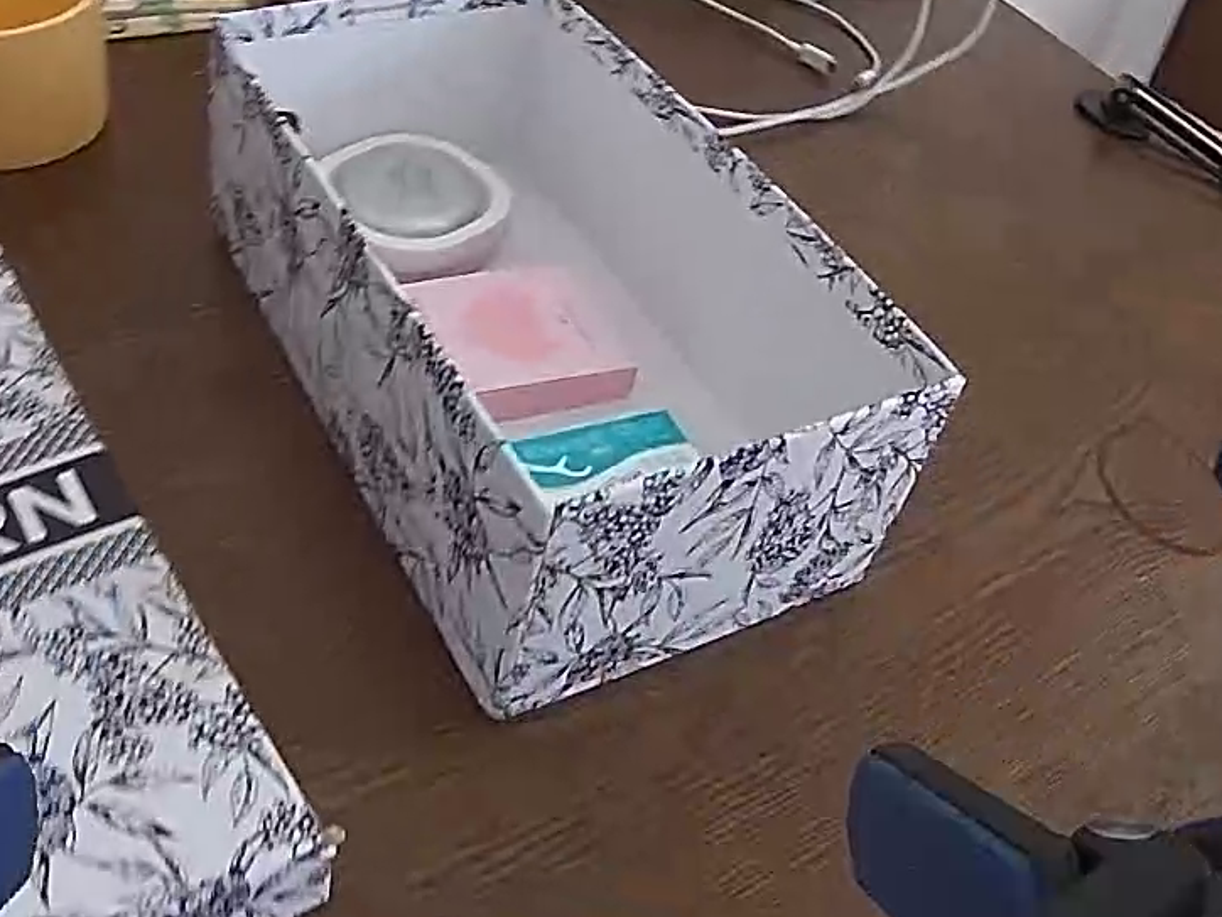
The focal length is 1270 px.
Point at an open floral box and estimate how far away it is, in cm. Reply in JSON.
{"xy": [746, 514], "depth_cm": 35.5}
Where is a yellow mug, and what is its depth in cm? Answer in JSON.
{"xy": [4, 58], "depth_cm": 51.0}
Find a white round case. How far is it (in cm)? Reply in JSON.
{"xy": [417, 196], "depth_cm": 51.5}
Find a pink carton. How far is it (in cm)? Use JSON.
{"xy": [544, 341], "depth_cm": 47.6}
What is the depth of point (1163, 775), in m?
0.388
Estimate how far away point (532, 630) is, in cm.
34.5
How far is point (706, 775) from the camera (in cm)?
37.6
